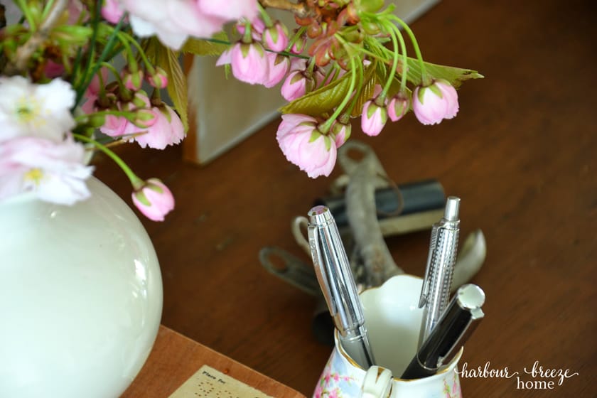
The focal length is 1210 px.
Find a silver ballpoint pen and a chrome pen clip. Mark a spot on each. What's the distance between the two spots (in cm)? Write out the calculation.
Silver ballpoint pen: pixel (339, 286), depth ≈ 52.2 cm
Chrome pen clip: pixel (320, 268), depth ≈ 51.7 cm
Offset in the image plane ≈ 1.1 cm
Depth offset = 52.2 - 51.7 = 0.5 cm
Distance = √(offset in the image plane² + depth offset²) = √(1.1² + 0.5²) = 1.2 cm
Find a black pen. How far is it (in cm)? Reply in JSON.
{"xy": [448, 332], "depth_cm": 50.0}
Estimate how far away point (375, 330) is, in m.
0.57
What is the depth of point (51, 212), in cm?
46.7
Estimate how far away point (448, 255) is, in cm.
53.0
